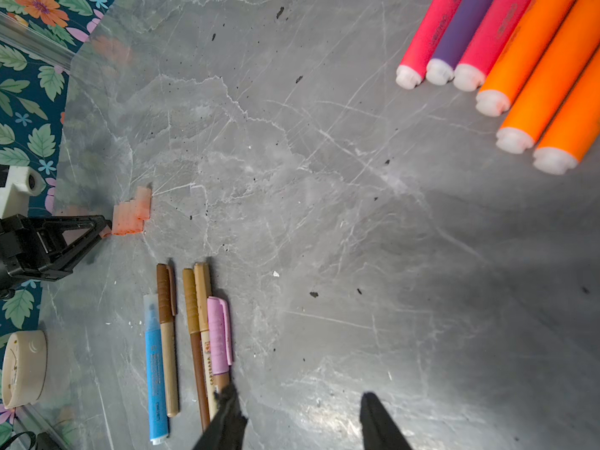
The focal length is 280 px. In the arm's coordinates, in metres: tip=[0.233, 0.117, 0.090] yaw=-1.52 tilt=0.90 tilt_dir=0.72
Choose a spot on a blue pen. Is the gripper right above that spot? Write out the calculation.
Blue pen: at (154, 364)
Spot straight below the gripper: (385, 370)
Offset right in the picture: about -0.228 m
Offset up in the picture: about -0.020 m (measured parallel to the ground, though from here the point appears above the landing spot)
Picture right, in the arm's axes = (cos(yaw), sin(yaw)) = (cos(-1.52), sin(-1.52)) = (0.051, -0.999)
Picture up, in the arm's axes = (-sin(yaw), cos(yaw)) = (0.999, 0.051)
Move = offset right * picture right + offset up * picture up = -0.228 * (0.051, -0.999) + (-0.020) * (0.999, 0.051) = (-0.032, 0.227) m
Target = tip + move = (0.233, 0.117) + (-0.032, 0.227) = (0.201, 0.344) m
Length of the move = sqrt((-0.032)^2 + 0.227^2) = 0.229 m
Lined up (within 0.02 m)? 0.229 >= 0.02, so no
